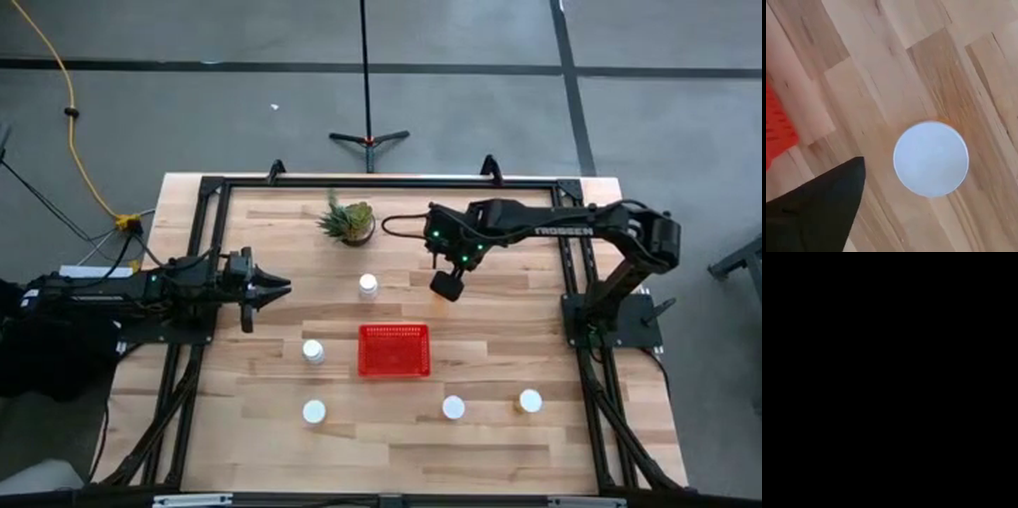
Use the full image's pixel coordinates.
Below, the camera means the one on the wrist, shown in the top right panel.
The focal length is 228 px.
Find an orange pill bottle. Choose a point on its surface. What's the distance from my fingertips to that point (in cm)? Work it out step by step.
Where the fingertips would meet: at (946, 165), depth ≈ 10.9 cm
Orange pill bottle: at (931, 159), depth ≈ 13.2 cm
Ahead = object depth - fingertip depth = 13.2 - 10.9 = 2.3 cm
Right of the fingertips ≈ -0.6 cm
Down from the fingertips ≈ 0.0 cm
Distance = √(ahead² + right² + down²) = √(2.3² + (-0.6)² + 0.0²) = 2.4 cm
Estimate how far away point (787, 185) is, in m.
0.220
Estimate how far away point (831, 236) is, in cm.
7.6
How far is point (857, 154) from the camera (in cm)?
20.8
